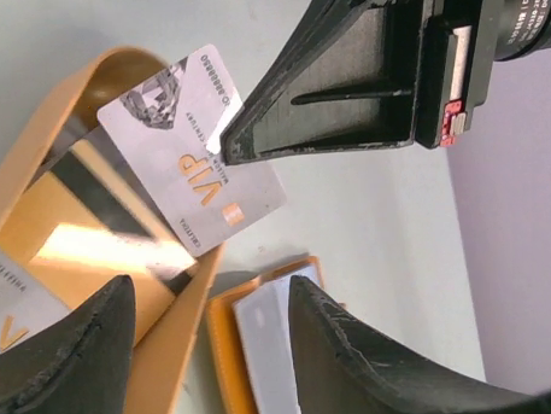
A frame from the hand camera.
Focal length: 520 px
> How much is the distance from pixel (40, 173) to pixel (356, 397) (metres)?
About 0.179 metres, straight-line.
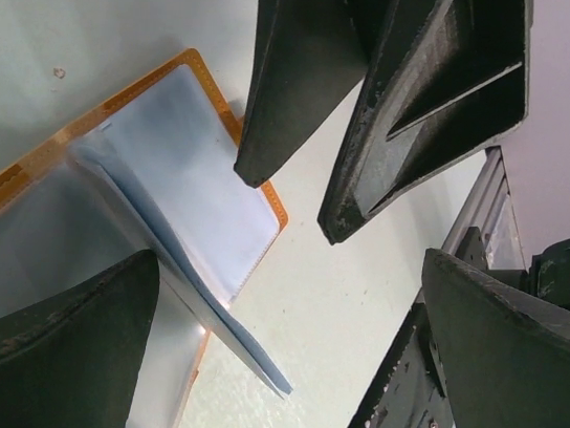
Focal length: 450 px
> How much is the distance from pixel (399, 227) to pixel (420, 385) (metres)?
About 0.132 metres, straight-line.
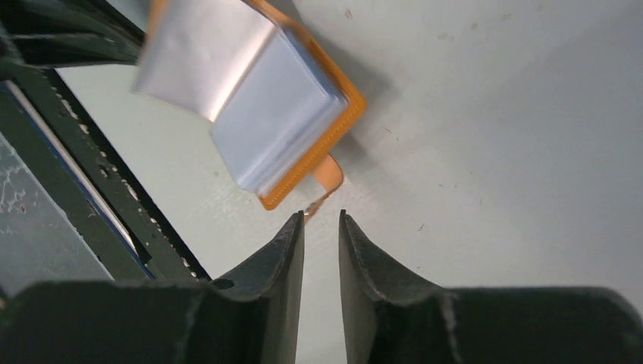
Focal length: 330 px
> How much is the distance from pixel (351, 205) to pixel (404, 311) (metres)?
About 0.197 metres, straight-line.
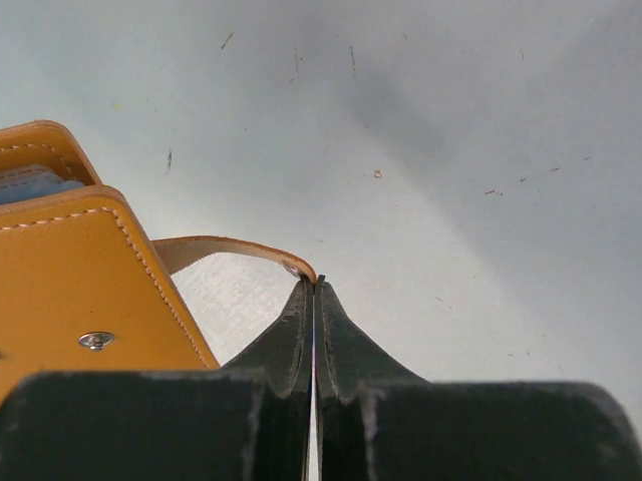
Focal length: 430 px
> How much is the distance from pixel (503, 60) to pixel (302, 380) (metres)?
About 0.195 metres, straight-line.
